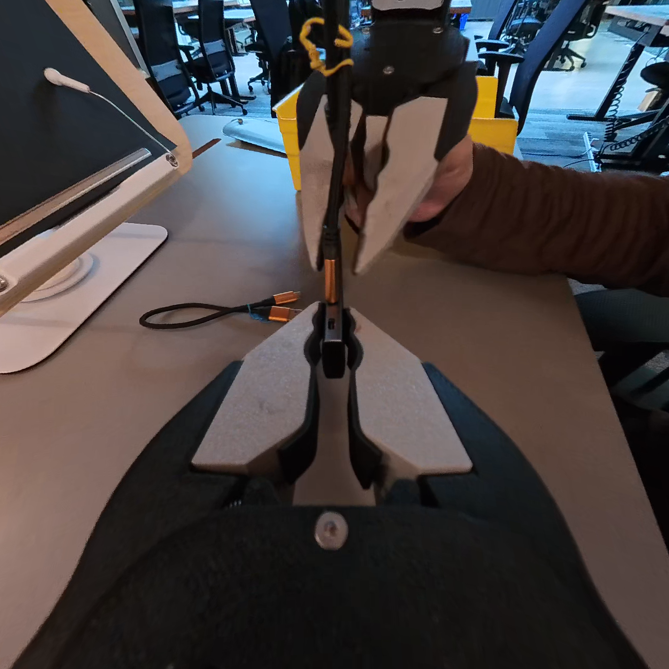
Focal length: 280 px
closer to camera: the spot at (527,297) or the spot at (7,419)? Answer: spot at (7,419)
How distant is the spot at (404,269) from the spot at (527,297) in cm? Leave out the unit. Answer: 12.3
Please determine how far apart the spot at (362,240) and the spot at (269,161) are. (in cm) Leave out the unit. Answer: 48.8
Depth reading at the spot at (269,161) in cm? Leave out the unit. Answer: 50.7
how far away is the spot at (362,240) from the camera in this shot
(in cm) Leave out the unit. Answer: 12.3
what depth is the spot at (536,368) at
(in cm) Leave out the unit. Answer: 22.6
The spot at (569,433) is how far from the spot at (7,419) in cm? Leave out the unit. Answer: 40.6
